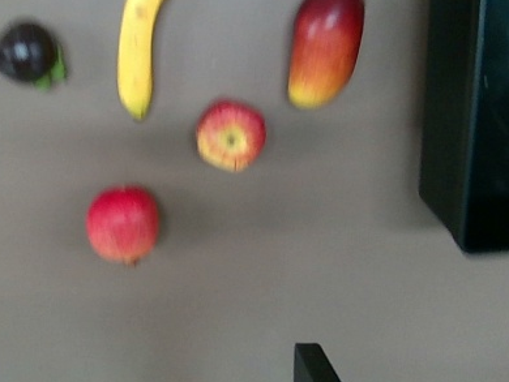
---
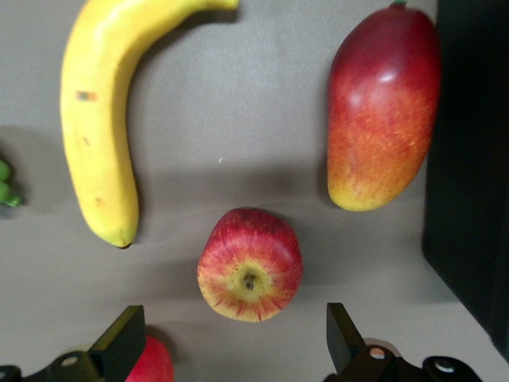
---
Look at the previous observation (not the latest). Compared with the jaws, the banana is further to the left in the image.
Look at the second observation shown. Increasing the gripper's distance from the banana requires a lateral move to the right.
